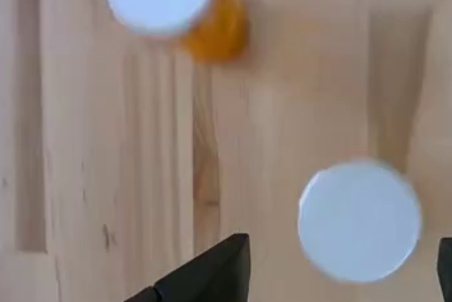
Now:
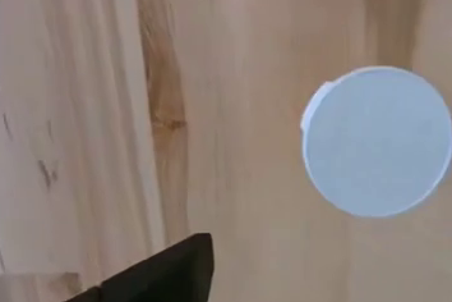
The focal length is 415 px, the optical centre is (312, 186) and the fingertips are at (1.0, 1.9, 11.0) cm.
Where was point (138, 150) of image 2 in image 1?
[180, 222]
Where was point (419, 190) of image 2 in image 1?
[393, 261]
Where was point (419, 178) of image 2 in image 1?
[391, 253]
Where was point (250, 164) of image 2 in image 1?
[269, 239]
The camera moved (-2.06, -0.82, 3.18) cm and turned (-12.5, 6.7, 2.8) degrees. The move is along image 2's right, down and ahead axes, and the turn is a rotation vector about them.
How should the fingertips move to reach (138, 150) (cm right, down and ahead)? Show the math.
Same point in image 1: (180, 222)
Lens distortion: small, but the shift is too small to rely on once the turn is undone
Estimated depth ≈ 18.4 cm
Right of the camera = (x - centre x) * depth / focal length = (138 - 312) * 18.4 / 415 = -7.7 cm
Down from the camera = (y - centre y) * depth / focal length = (150 - 186) * 18.4 / 415 = -1.6 cm
Offset = (right, down, depth) - fingertips = (-7.7, -1.6, 18.4) - (1.0, 1.9, 11.0) = (-8.7, -3.5, 7.4) cm
Would closing now pinch that exact spot? no
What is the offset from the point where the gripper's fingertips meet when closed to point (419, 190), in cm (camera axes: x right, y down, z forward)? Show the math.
Same point in image 1: (393, 261)
Lens distortion: small
Without the rotation = (393, 261) rotated by (12.5, -6.7, -2.8) degrees = (344, 166)
Shift in x = 344 - 419 = -75 px
Pixels from centre = 344 - 312 = 32 px
Depth = (focal length * move right - pixels from centre * move ahead) / shift = (415 * (-2.06) - 32 * 3.18) / (-75) = (-854.9 - 101.76) / (-75) = -956.66 / (-75) = 12.8 cm
Right of the camera = (x - centre x) * depth / focal length = (419 - 312) * 12.8 / 415 = 3.3 cm
Down from the camera = (y - centre y) * depth / focal length = (190 - 186) * 12.8 / 415 = 0.1 cm
Offset = (right, down, depth) - fingertips = (3.3, 0.1, 12.8) - (1.0, 1.9, 11.0) = (2.3, -1.8, 1.8) cm
Would closing now pinch that exact spot? no
